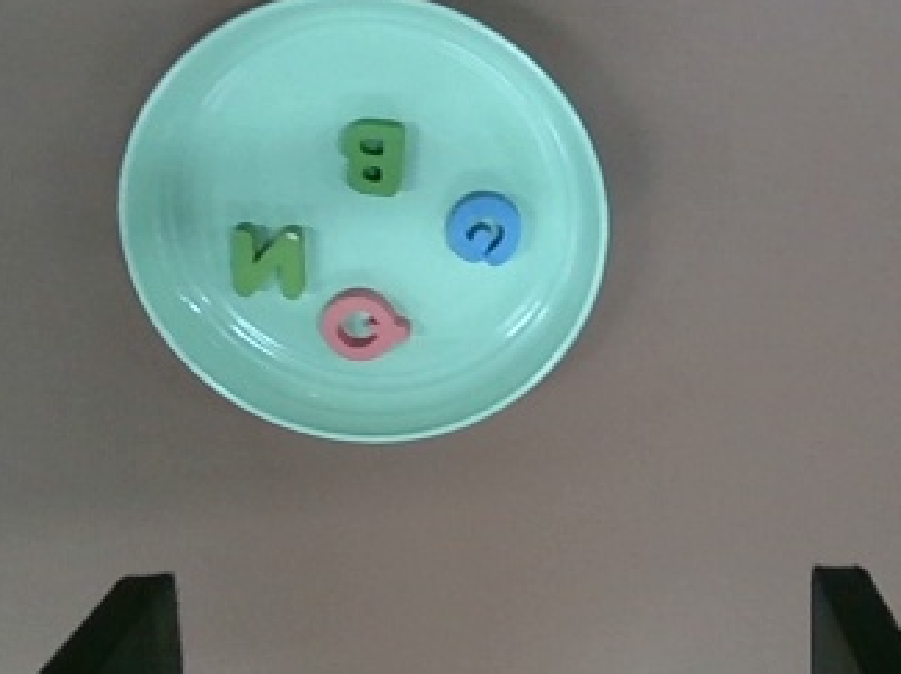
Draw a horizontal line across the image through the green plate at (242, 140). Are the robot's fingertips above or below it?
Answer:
In the image, the robot's fingertips are below the green plate at (242, 140).
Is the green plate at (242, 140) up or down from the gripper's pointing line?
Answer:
You'd move up.
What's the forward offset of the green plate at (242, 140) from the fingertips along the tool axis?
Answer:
0.291 metres or so.
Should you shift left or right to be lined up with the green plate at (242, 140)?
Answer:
From what I can see, left.
